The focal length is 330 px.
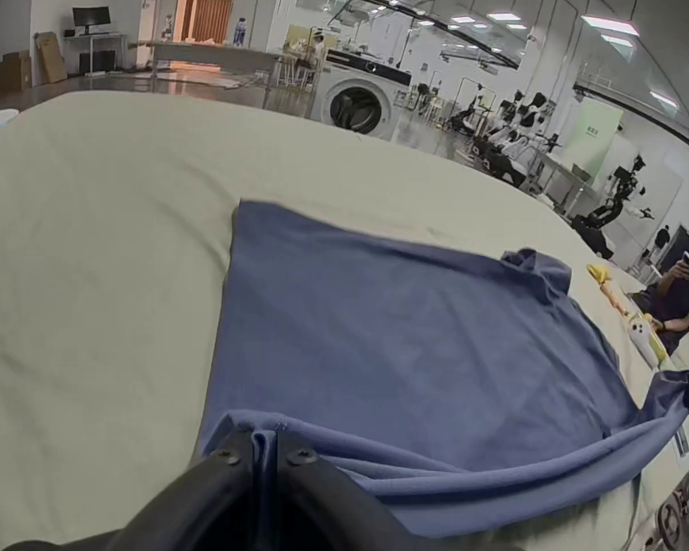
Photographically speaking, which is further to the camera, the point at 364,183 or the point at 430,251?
the point at 364,183

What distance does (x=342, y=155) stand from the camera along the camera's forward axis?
28.52 inches

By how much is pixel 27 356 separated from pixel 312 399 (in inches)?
9.01

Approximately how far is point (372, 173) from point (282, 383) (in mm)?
555

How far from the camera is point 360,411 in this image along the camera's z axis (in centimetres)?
24.1

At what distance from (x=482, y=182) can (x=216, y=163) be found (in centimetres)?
90.8

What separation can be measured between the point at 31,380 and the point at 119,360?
7.3 centimetres

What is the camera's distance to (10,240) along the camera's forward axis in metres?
0.217

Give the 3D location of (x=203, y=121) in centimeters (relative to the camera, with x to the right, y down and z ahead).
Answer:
(-30.8, -36.7, 65.4)

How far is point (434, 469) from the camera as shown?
0.177 meters

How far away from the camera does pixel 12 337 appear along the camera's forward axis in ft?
0.524

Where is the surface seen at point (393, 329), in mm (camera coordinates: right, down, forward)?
(51, 54, 328)

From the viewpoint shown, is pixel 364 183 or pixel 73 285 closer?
pixel 73 285

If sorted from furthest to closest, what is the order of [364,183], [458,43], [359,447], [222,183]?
[458,43]
[364,183]
[222,183]
[359,447]

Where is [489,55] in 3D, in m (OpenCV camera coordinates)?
(3.942, -5.398, 6.605)

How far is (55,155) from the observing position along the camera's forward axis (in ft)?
1.189

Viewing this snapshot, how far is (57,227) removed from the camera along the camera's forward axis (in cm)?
25.9

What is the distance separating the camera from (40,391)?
14.7 centimetres

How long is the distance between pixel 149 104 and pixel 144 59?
623.4cm

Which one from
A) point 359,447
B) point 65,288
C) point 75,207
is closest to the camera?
point 359,447

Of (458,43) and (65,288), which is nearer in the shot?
(65,288)

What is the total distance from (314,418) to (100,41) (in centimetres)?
659.1

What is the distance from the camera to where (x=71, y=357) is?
17.7 cm
